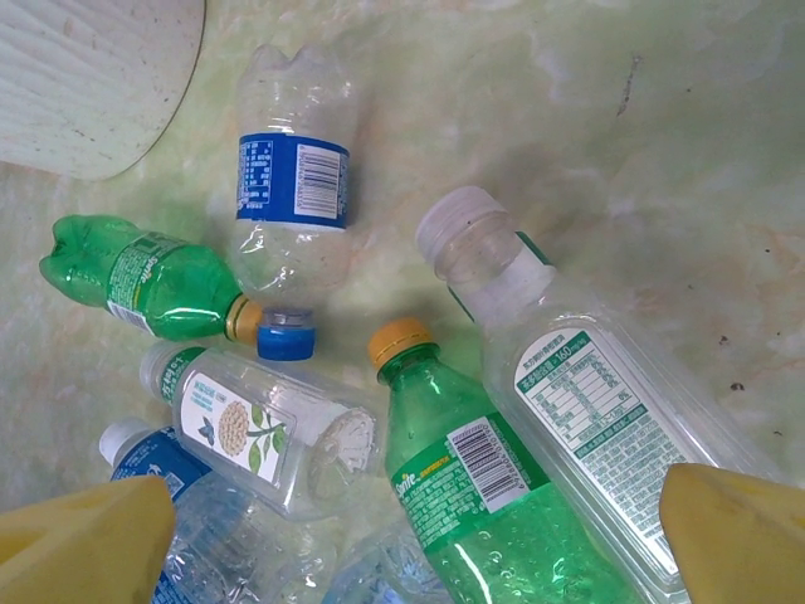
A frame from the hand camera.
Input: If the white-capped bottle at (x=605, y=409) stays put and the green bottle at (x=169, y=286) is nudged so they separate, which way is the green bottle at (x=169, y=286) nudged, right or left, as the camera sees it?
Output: Left.
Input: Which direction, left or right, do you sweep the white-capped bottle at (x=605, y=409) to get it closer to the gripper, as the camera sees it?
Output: Left.
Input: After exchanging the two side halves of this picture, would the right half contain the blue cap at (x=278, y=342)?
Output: Yes.
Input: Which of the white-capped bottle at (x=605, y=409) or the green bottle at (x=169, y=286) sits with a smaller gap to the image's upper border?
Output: The green bottle.
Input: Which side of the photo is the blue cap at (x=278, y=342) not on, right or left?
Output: Right.
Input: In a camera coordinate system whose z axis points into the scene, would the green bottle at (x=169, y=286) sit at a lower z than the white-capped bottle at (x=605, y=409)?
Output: No.
